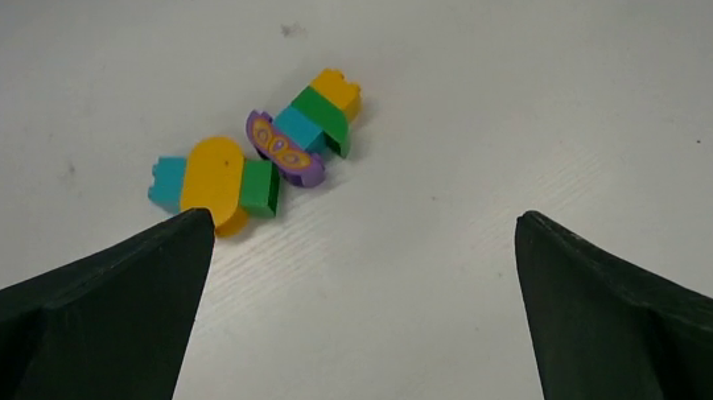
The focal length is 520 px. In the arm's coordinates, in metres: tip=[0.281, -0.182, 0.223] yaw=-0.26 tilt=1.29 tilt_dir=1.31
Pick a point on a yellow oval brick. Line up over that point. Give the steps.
Yellow oval brick: at (215, 160)
Going straight down, the gripper lands at: (365, 310)
Error right in the picture ≈ -0.101 m
Error up in the picture ≈ 0.090 m
Picture right, in the arm's axes = (cos(yaw), sin(yaw)) = (cos(-0.26), sin(-0.26)) = (0.966, -0.257)
Picture up, in the arm's axes = (-sin(yaw), cos(yaw)) = (0.257, 0.966)
Move = error right * picture right + error up * picture up = -0.101 * (0.966, -0.257) + 0.090 * (0.257, 0.966) = (-0.074, 0.113) m
Target = tip + move = (0.281, -0.182) + (-0.074, 0.113) = (0.207, -0.069) m
Distance to move = sqrt((-0.074)^2 + 0.113^2) = 0.135 m
Already lined up (within 0.02 m)? 0.135 >= 0.02, so no
